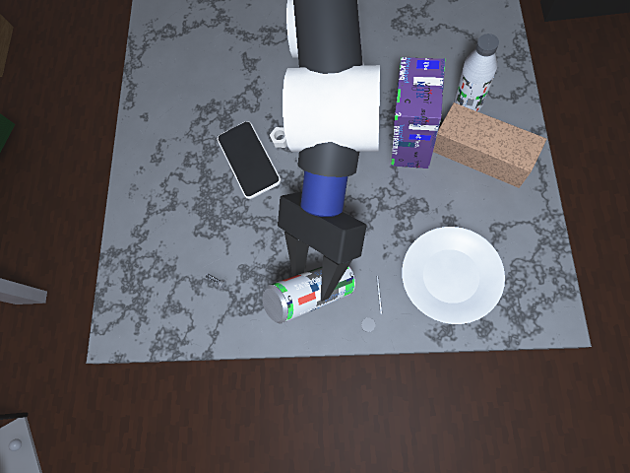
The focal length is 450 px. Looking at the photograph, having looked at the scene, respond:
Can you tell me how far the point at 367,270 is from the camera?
0.74m

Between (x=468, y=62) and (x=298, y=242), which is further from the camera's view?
(x=468, y=62)

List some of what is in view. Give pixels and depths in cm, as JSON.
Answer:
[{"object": "box", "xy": [488, 145], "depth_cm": 71.7}, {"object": "bottle", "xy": [477, 73], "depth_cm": 69.7}, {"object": "plate", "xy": [453, 275], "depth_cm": 72.0}, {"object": "phone", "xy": [248, 160], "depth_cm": 82.6}]

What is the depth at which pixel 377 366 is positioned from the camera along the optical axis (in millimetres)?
1551

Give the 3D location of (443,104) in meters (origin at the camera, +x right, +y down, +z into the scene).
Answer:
(0.232, -0.238, 0.819)

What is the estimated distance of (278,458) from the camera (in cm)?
150.2

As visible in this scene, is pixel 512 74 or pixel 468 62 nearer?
pixel 468 62

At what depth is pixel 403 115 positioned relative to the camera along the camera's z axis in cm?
64.4

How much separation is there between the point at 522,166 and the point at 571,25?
1.57 metres

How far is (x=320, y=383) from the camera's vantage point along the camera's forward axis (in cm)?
155.7

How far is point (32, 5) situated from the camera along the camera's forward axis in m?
2.29

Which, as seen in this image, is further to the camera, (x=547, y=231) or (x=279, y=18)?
(x=279, y=18)

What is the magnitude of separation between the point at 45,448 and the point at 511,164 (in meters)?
1.78

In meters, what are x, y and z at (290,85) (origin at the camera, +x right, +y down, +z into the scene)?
(-0.026, -0.163, 0.489)

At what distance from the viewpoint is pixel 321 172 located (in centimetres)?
52.4

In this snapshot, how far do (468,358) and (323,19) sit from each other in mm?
1318

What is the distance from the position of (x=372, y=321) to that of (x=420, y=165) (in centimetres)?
27.9

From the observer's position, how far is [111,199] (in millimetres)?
847
